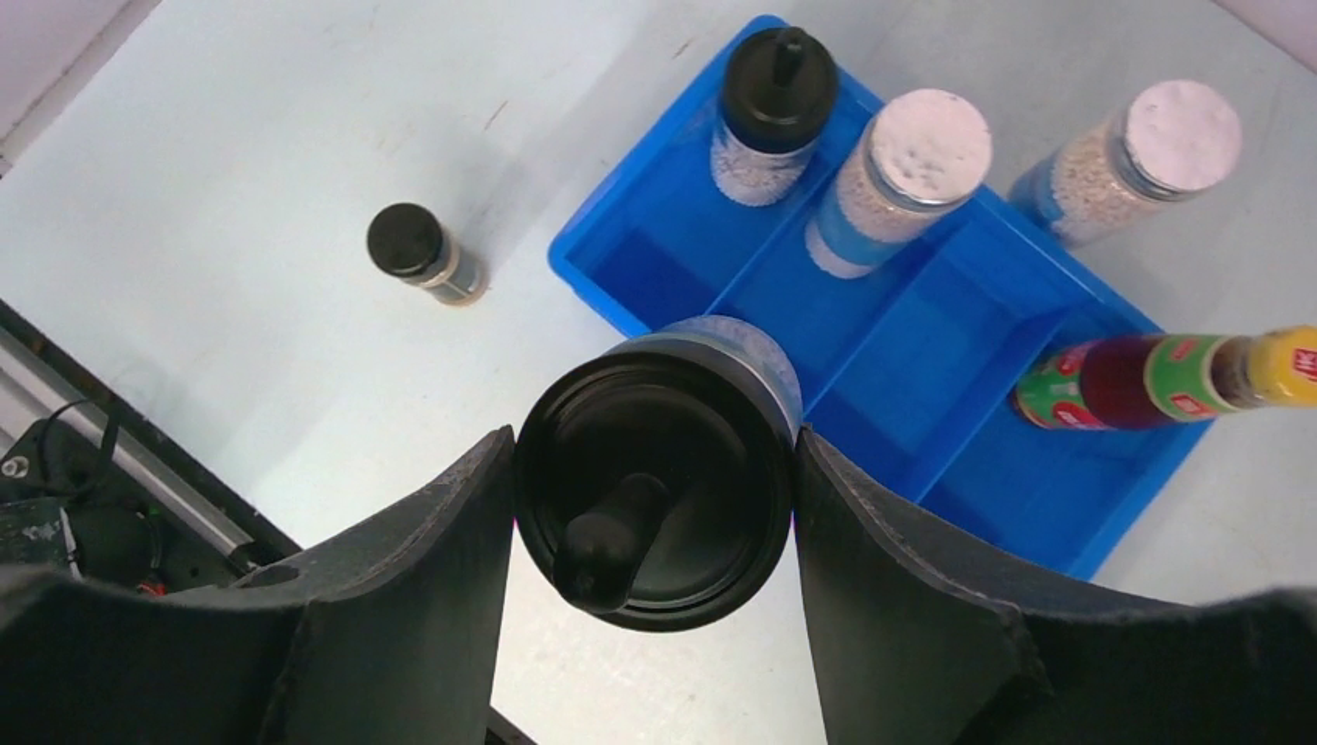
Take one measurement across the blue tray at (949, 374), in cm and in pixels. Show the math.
Real size ≈ 34.7 cm
Edge pixels: (648, 133), (1133, 521)
Size in pixels = √((1133 - 648)² + (521 - 133)²) = 621 px
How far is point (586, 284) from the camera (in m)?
0.374
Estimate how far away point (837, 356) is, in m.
0.451
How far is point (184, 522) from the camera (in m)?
0.445
